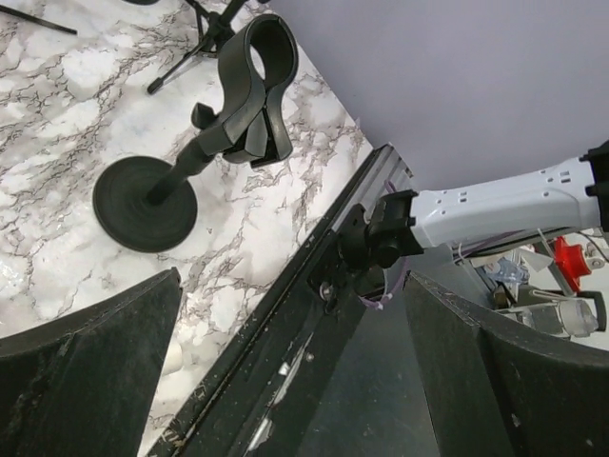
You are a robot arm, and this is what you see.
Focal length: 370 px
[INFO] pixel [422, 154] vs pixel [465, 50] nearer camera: Pixel [465, 50].
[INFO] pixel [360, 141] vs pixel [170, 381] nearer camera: Pixel [170, 381].
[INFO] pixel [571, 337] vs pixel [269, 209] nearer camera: Pixel [269, 209].
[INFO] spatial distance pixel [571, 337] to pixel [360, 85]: 63 centimetres.
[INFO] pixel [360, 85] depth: 74 centimetres.
